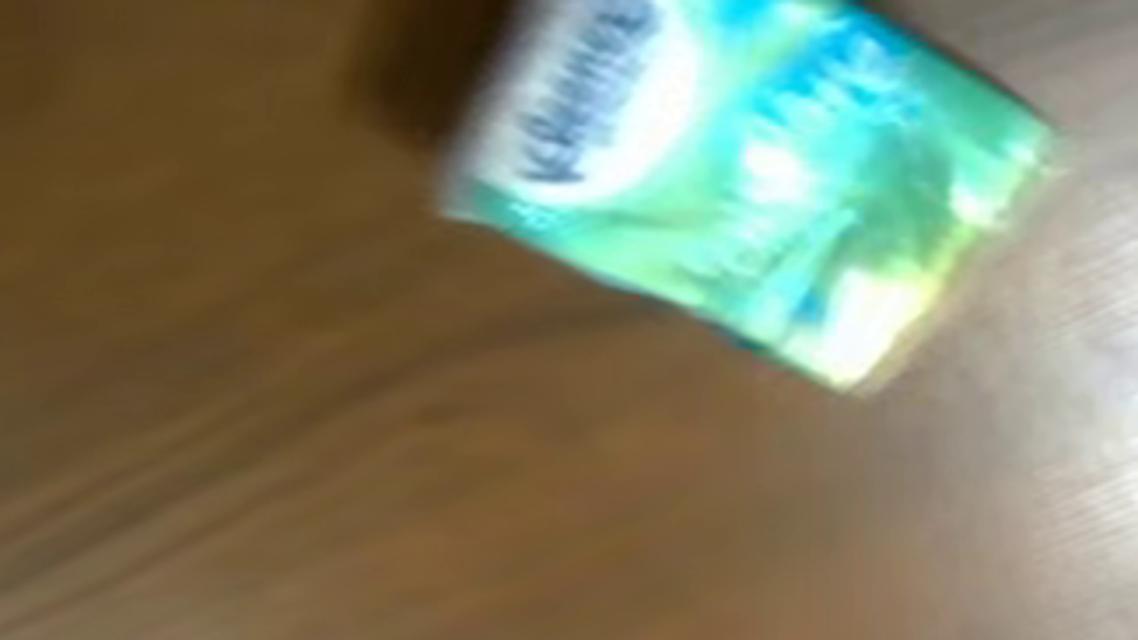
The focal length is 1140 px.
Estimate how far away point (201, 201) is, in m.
0.201
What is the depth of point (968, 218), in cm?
17.3
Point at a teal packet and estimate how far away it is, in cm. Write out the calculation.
Pixel: (726, 141)
Endpoints: (509, 36), (973, 251)
Span in the image = sqrt((973 - 509)^2 + (251 - 36)^2) = 511 px
Actual span: about 7.9 cm
Depth = focal length * actual span / span in the image = 1140 * 7.9 / 511 = 17.6 cm
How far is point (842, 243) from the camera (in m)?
0.172
